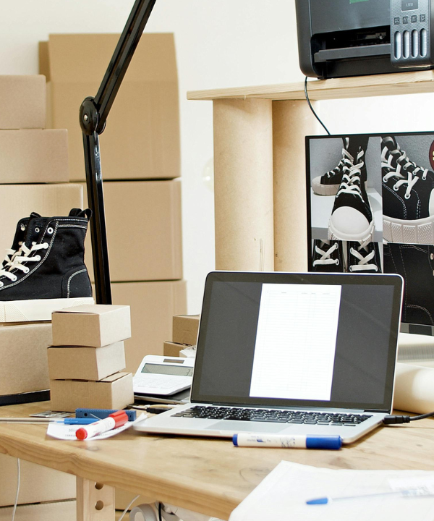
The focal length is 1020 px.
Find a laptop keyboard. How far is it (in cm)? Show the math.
Pixel: (273, 415)
Opposite edges: (172, 415), (370, 417)
Apparent size = sqrt((370 - 172)**2 + (417 - 415)**2) = 198 px
Actual size ~ 27.6 cm
Depth = focal length * actual size / apparent size = 1020 * 27.6 / 198 = 142.2 cm
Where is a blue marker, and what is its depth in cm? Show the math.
Pixel: (286, 441)
Opposite edges: (232, 438), (341, 443)
Apparent size = sqrt((341 - 232)**2 + (443 - 438)**2) = 109 px
Actual size ~ 14.0 cm
Depth = focal length * actual size / apparent size = 1020 * 14.0 / 109 = 131.0 cm
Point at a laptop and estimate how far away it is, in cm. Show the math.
Pixel: (291, 356)
Opposite edges: (134, 425), (399, 319)
Apparent size = sqrt((399 - 134)**2 + (425 - 319)**2) = 285 px
Actual size ~ 41.7 cm
Depth = focal length * actual size / apparent size = 1020 * 41.7 / 285 = 149.2 cm
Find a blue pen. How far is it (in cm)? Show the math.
Pixel: (403, 493)
Opposite edges: (306, 502), (429, 490)
Apparent size = sqrt((429 - 306)**2 + (502 - 490)**2) = 124 px
Actual size ~ 14.1 cm
Depth = focal length * actual size / apparent size = 1020 * 14.1 / 124 = 116.0 cm
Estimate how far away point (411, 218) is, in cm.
160.9
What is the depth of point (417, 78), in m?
1.69
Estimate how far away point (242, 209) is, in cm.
187.6
